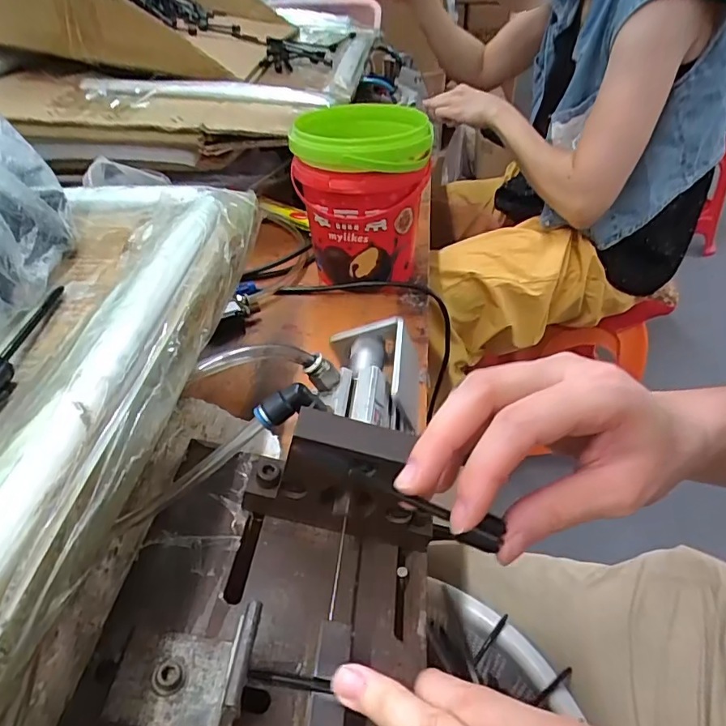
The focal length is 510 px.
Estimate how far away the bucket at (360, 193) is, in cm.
53.8
